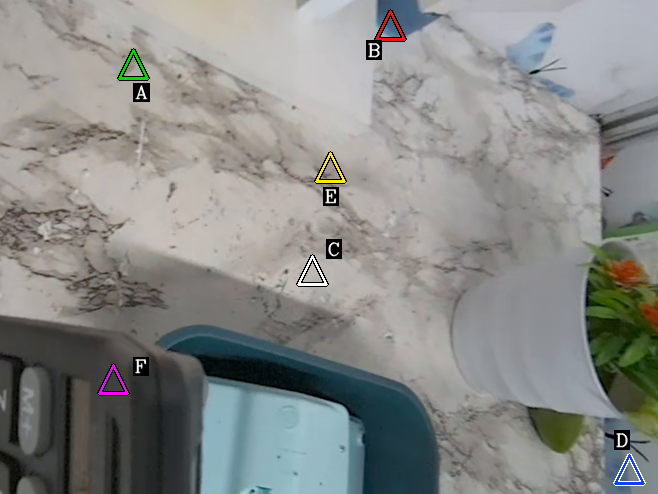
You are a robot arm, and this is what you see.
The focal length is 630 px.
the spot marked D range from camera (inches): 31.6
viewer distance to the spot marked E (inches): 20.8
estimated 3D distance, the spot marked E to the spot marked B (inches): 5.6
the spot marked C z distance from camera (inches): 19.5
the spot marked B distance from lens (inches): 23.4
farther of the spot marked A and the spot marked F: spot marked A
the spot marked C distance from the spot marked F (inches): 16.4
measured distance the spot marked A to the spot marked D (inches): 26.9
